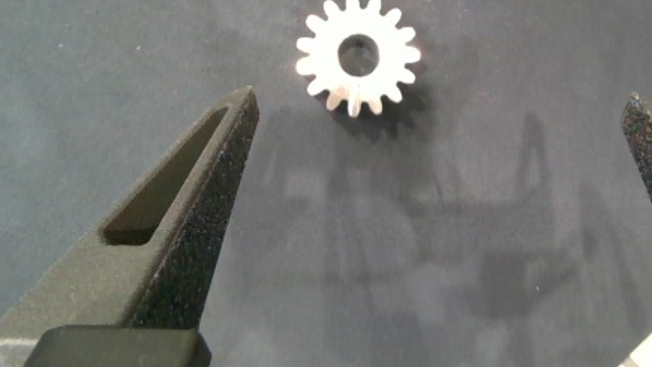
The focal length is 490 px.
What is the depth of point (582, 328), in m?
0.212
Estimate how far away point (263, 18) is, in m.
0.186
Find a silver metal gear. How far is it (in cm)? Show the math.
Location: (358, 23)
Opposite edges: (358, 0), (358, 113)
Size in pixels = 113 - 0 = 113 px
Actual size: about 3.8 cm
Distance from the camera = focal length * actual size / size in pixels = 490 * 3.8 / 113 = 16.5 cm
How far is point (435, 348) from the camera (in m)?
0.202
